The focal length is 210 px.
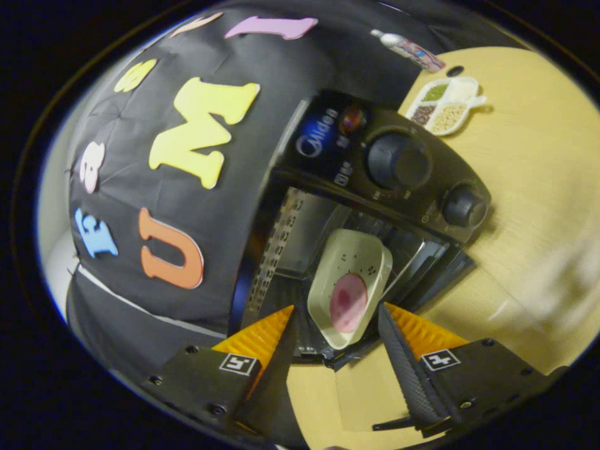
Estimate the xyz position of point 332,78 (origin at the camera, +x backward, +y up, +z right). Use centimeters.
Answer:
(-38.3, 43.6, 6.0)

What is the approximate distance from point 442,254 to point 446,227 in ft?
0.142

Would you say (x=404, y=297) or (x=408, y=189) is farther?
(x=404, y=297)

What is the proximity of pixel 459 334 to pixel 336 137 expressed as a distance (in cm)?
21.5

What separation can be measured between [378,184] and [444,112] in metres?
0.265

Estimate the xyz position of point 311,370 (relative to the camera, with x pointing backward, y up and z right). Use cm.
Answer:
(-34.0, -37.5, 0.7)

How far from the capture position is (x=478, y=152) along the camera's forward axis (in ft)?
0.501

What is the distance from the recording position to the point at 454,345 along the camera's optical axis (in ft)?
0.195

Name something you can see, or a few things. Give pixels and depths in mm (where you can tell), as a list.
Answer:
- small pale plate (349, 275)
- open oven (394, 162): 88 mm
- tube (410, 51)

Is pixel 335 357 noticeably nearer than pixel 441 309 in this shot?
No

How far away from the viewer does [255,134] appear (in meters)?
0.472

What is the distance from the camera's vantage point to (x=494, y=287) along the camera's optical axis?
4.05 inches

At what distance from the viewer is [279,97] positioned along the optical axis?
417 mm

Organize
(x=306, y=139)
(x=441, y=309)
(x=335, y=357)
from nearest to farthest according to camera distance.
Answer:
(x=306, y=139), (x=441, y=309), (x=335, y=357)

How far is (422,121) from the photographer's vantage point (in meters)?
0.255

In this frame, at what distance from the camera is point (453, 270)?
141 mm

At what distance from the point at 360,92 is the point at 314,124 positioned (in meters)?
0.481

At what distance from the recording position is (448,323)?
5.31 inches
